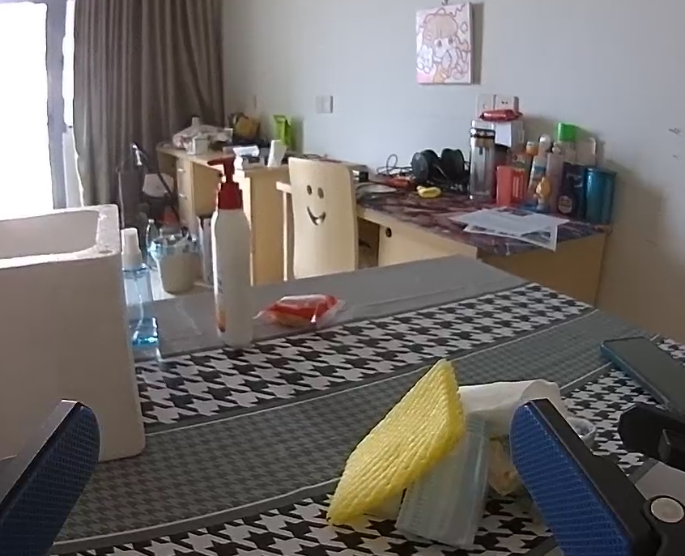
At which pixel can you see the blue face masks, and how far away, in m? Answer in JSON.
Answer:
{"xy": [449, 493], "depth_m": 0.275}

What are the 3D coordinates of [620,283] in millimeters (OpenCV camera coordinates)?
(777, 22, 1238)

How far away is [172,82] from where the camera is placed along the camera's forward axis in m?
3.494

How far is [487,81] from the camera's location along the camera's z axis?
153.0cm

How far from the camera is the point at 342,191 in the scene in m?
1.294

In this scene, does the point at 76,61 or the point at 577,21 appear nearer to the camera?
the point at 577,21

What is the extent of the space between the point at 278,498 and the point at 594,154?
1.298 metres

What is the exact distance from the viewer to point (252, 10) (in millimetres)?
3013

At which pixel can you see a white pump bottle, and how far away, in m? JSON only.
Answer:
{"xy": [231, 252], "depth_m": 0.490}

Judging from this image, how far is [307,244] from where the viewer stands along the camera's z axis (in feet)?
5.049

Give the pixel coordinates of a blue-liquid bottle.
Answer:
(138, 289)

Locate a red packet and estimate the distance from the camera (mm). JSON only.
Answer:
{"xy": [299, 309], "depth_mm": 571}

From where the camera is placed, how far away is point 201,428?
38.0 centimetres

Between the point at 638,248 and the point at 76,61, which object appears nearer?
the point at 638,248

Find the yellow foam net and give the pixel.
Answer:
(402, 451)

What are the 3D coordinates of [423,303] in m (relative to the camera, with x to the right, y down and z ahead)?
(0.107, 0.035, 0.657)

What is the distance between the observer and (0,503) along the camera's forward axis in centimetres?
6.5

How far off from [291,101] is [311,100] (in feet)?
0.748

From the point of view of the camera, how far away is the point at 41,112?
314.1 centimetres

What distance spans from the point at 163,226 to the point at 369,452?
9.574ft

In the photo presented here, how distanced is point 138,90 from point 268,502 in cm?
374.8

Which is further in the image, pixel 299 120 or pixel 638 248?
pixel 299 120
